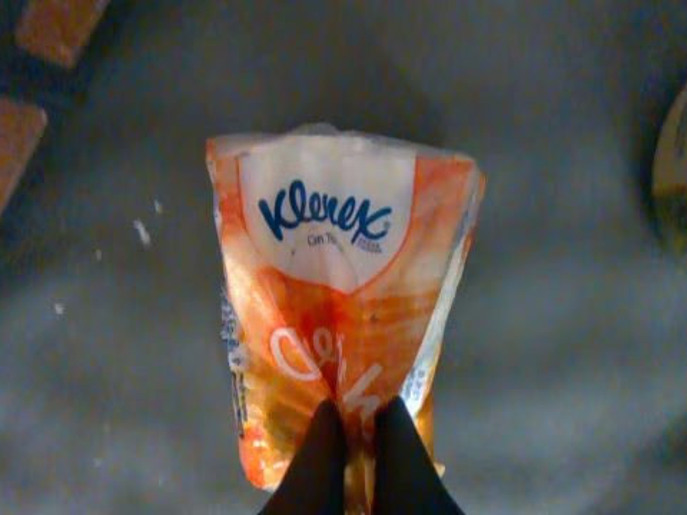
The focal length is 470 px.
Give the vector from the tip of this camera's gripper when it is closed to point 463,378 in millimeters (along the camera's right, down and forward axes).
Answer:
(25, -5, 14)

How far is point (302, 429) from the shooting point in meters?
0.093

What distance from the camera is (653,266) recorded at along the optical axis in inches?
3.92

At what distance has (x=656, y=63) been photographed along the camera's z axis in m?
0.094

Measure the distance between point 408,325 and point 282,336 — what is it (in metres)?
0.024

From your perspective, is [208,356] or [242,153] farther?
[208,356]

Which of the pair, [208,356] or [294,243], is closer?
[294,243]

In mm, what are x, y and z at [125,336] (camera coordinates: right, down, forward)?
(-57, 21, 123)

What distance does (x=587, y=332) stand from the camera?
0.103 m

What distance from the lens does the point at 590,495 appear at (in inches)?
4.24

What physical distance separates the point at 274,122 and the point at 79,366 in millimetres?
83

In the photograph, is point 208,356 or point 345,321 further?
point 208,356

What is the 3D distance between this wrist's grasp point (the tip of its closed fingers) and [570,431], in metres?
0.052

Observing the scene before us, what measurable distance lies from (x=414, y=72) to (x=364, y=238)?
0.042m

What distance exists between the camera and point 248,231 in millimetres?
91

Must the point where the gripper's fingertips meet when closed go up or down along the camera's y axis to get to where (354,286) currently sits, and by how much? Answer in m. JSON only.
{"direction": "up", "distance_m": 0.029}

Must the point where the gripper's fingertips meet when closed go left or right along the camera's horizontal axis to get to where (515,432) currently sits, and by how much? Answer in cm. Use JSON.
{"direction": "right", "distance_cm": 3.7}

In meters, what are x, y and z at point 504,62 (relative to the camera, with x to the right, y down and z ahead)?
(0.035, -0.042, 0.099)

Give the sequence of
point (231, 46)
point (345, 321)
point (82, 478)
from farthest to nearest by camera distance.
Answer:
point (82, 478), point (231, 46), point (345, 321)

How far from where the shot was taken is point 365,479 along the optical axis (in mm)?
82

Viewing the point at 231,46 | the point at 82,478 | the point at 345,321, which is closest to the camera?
the point at 345,321

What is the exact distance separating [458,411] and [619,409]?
37 millimetres

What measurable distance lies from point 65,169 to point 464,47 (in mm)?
96

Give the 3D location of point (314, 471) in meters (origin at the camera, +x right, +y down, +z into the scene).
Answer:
(-0.004, 0.031, 0.067)

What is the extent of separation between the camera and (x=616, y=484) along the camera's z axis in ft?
0.349

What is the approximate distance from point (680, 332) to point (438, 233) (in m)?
0.063

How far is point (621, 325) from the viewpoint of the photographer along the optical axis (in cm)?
10.2
